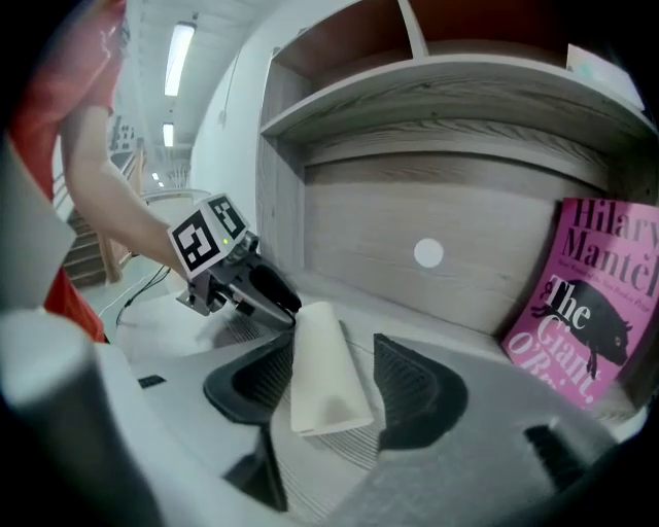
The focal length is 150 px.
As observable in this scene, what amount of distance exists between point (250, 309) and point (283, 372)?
12.8 cm

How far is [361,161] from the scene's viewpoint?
279 mm

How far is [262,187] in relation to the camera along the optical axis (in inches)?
11.81

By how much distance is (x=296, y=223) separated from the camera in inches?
15.60

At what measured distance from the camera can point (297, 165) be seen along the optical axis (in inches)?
13.73

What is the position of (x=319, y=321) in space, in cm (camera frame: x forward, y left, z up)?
(18.9, 1.5, -7.9)

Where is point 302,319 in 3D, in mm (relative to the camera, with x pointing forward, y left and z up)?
(203, 40, -83)

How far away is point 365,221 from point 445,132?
213 mm

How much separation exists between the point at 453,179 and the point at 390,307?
25.2cm

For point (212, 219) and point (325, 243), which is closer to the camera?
point (212, 219)

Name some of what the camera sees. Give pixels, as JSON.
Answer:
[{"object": "case", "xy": [324, 365]}]

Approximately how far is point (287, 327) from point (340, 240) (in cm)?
22.6

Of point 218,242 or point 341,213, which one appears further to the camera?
point 341,213

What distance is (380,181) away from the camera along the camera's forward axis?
269 mm

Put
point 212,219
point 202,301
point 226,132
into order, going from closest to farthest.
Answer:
point 212,219, point 202,301, point 226,132

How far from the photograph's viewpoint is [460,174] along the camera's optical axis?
7.17 inches

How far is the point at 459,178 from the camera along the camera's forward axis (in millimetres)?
185

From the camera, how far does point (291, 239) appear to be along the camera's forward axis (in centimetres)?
39.9
